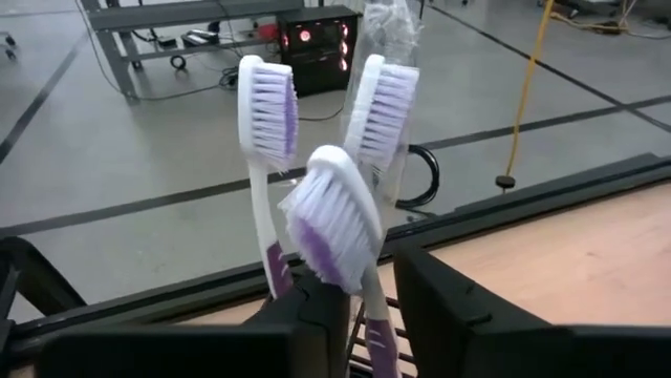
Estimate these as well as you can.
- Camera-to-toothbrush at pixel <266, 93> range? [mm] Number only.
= 97
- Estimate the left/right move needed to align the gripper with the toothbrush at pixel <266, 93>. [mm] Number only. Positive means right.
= -31
